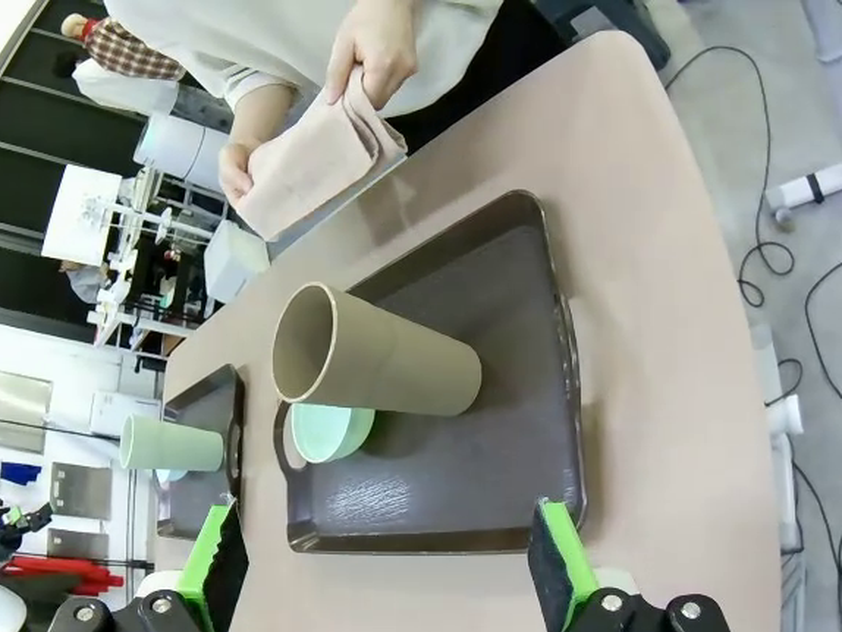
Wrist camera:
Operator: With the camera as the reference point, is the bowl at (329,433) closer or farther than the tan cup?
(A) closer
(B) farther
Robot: B
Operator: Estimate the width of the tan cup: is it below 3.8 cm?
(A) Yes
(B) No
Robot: B
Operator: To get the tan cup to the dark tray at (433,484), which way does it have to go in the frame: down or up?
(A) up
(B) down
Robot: B
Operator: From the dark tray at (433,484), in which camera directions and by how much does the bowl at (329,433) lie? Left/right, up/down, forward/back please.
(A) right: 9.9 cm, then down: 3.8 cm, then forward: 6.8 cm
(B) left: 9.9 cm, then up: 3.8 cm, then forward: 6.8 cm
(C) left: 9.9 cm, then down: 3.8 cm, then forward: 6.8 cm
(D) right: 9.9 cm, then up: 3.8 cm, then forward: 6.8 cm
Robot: B
